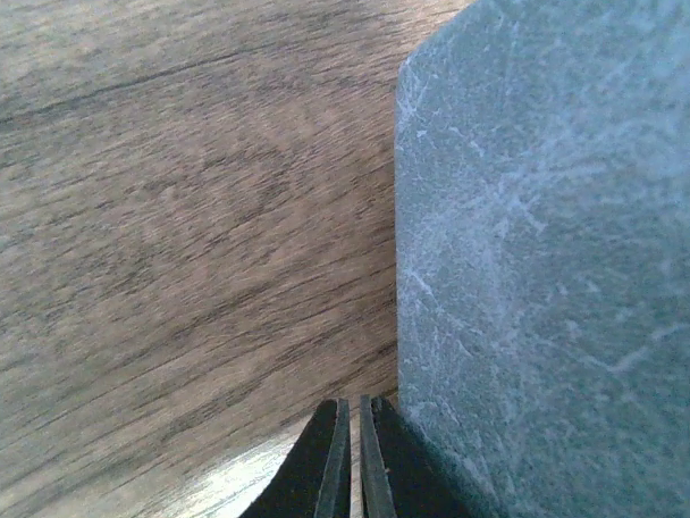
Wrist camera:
distance from camera to point (286, 310)?
=> 10.0 cm.
From where this photo was taken, how far away is point (220, 360)?
=> 9.7 cm.
Can you tell how far point (176, 443) is from the camera?
=> 9.6 cm.
Give me the range from the camera to point (284, 161).
=> 9.7 cm.
What distance separates point (35, 240) from the camera?
=> 8.6 cm.
